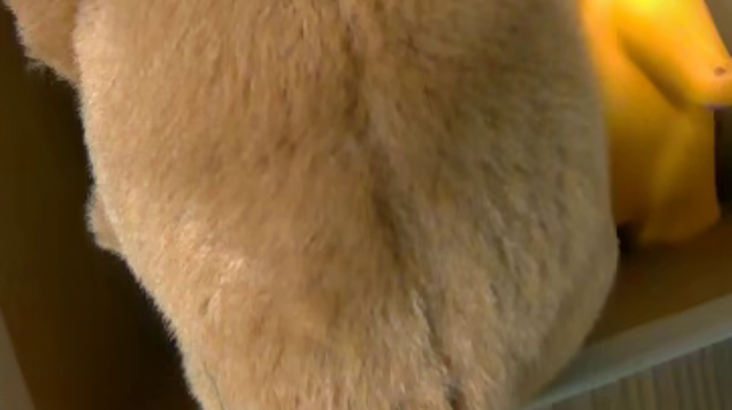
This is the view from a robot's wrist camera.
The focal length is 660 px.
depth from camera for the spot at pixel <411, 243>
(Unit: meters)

0.069 m.

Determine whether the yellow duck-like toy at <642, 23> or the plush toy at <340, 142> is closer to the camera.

The plush toy.

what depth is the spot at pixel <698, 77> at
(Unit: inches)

5.4 in.

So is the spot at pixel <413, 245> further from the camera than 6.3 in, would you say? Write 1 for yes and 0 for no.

0

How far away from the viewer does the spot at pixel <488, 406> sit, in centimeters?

7.1 cm.

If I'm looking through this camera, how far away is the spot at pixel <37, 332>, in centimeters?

12.0 cm.

